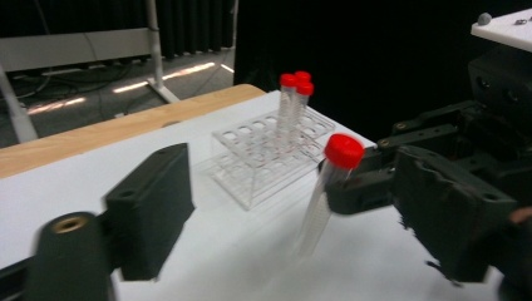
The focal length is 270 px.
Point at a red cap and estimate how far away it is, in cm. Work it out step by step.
Position in the image: (344, 148)
Endpoints: (328, 143), (361, 159)
Size in pixels = √((361 − 328)² + (159 − 143)²) = 37 px
Real size ≈ 2.0 cm
Depth = focal length × real size / size in pixels = 270 × 2.0 / 37 = 14.6 cm
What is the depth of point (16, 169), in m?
0.364
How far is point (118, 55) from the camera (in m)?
1.592
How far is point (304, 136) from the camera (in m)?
0.358
